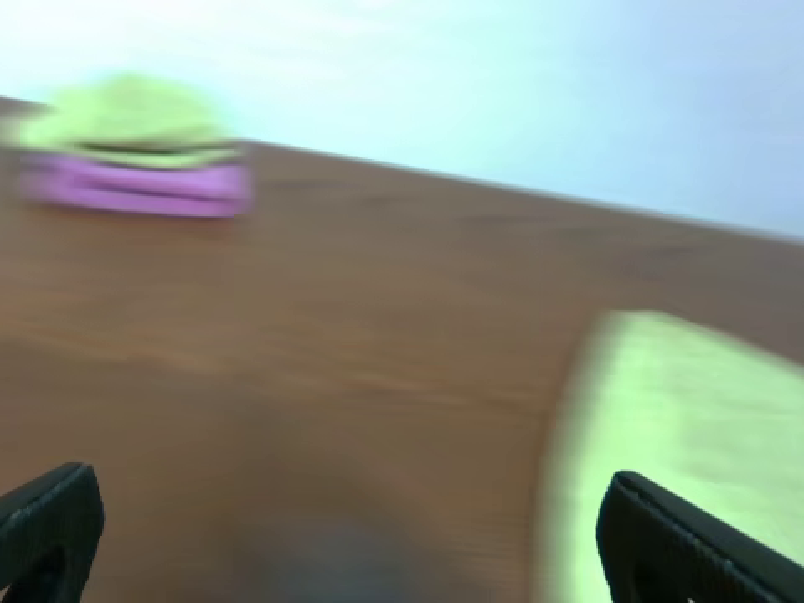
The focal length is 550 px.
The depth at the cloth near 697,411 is 362 mm.
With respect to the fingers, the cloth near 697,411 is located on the right.
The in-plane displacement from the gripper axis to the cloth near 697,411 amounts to 237 mm to the right and 153 mm down.
